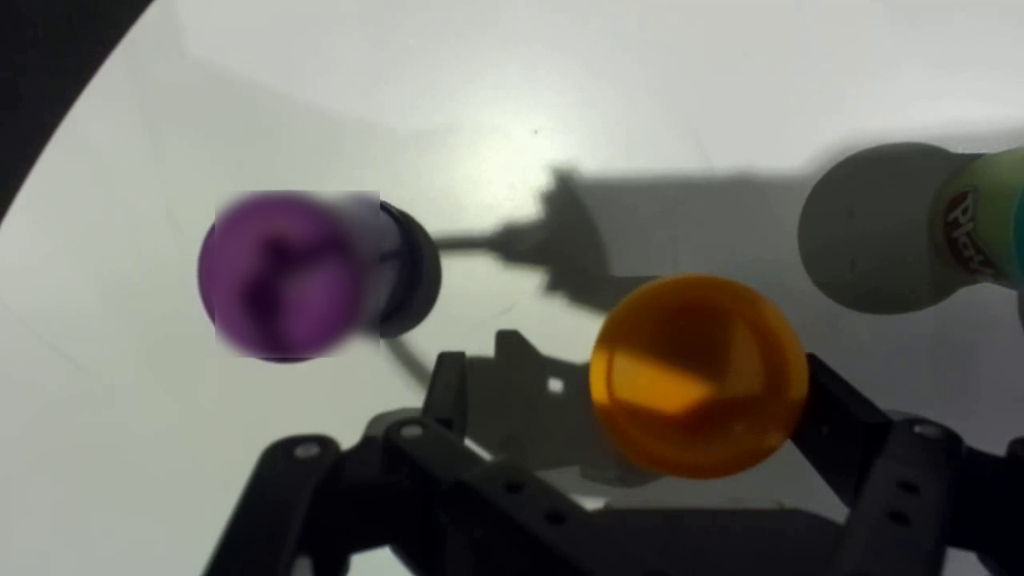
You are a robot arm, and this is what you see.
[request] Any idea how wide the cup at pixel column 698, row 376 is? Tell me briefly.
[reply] 5.2 centimeters
